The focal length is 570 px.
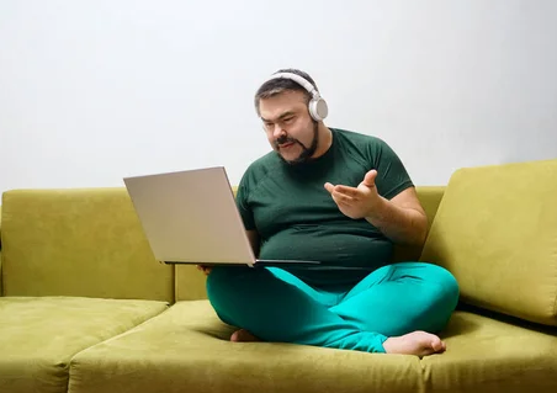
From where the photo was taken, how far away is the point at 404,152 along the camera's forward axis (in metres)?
1.95

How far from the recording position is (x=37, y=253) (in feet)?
5.86

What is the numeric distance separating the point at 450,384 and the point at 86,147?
1.55 meters

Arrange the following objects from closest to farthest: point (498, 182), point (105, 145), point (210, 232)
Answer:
point (210, 232) → point (498, 182) → point (105, 145)

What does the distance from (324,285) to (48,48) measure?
1.37 meters

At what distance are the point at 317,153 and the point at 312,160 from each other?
0.9 inches

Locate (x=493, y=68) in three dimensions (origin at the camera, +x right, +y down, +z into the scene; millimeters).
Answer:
(730, -435, 1911)

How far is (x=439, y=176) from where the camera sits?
1940mm

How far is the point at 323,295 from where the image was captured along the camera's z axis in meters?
1.38

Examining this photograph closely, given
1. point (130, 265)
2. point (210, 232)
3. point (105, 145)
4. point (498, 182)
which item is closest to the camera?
point (210, 232)

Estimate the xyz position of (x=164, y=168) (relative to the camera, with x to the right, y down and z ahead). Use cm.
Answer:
(-40, -10, 203)

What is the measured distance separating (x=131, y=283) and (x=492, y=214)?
1069mm

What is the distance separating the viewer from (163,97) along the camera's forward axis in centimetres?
204

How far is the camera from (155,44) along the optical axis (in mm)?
2048

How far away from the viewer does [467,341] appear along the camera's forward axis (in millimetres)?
1118

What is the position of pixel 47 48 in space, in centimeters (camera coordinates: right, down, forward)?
(-82, -53, 209)

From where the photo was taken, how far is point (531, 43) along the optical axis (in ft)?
6.24

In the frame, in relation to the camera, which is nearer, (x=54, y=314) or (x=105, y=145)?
(x=54, y=314)

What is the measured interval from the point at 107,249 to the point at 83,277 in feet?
0.38

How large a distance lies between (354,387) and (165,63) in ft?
4.65

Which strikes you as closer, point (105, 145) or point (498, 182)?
point (498, 182)

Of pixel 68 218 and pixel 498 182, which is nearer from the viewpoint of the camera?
pixel 498 182

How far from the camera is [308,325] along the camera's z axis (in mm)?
1133
